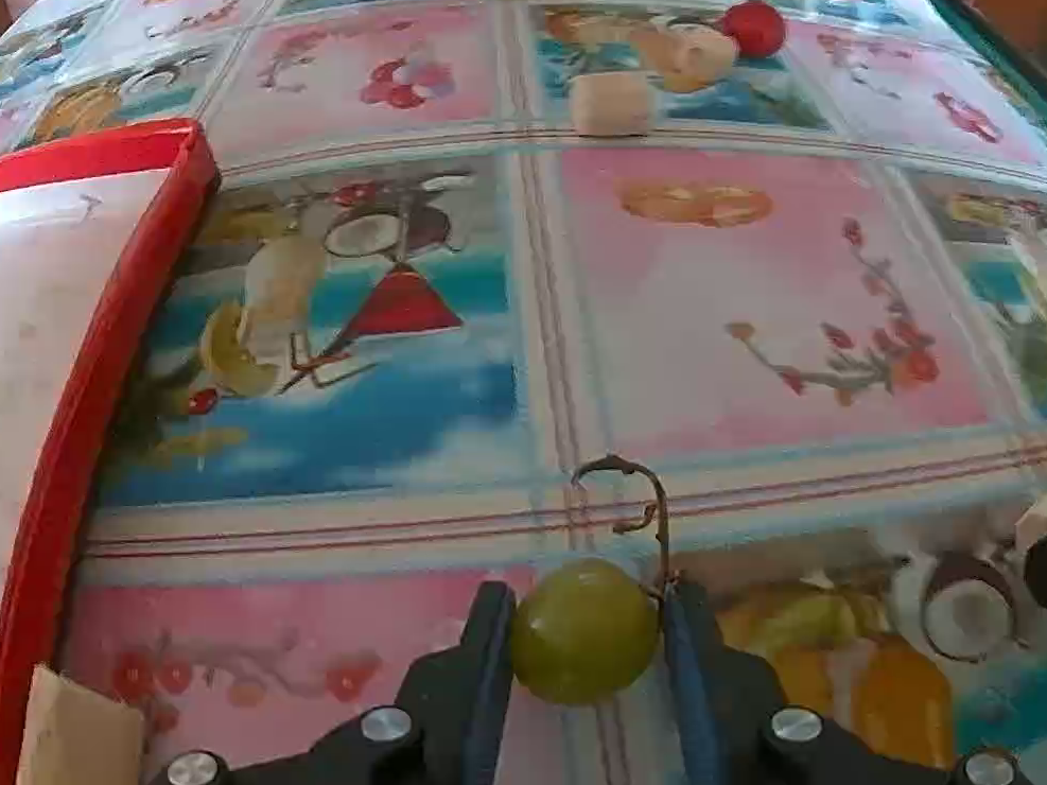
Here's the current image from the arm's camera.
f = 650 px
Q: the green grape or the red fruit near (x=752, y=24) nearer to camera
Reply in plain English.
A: When the green grape and the red fruit near (x=752, y=24) are compared by distance to the camera, the closer is the green grape.
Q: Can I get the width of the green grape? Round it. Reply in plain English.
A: For the green grape, the width is 3 centimeters.
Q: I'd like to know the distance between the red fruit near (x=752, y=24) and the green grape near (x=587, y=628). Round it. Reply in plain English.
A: The straight-line distance between the red fruit near (x=752, y=24) and the green grape near (x=587, y=628) is 28 centimeters.
